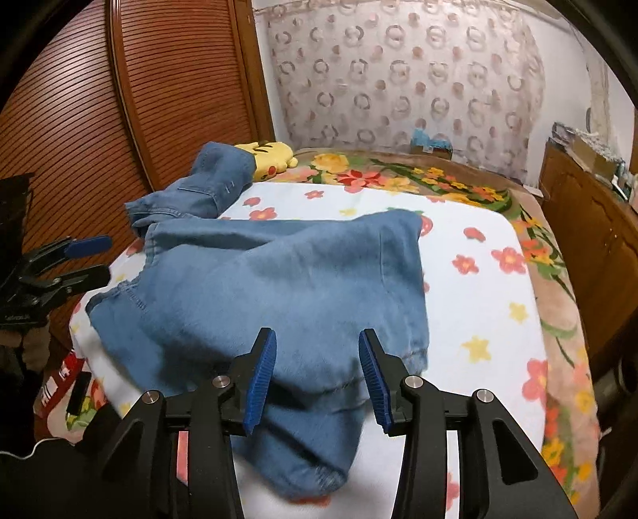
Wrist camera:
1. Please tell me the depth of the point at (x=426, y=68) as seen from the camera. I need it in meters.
1.254 meters
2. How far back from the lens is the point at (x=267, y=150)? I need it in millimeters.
1120 millimeters
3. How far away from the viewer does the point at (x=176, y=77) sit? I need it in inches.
24.5 inches
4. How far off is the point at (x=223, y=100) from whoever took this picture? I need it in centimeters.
89.3 centimeters
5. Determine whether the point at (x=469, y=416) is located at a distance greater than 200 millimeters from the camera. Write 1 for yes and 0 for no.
0
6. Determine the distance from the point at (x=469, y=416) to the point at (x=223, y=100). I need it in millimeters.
1256 millimeters
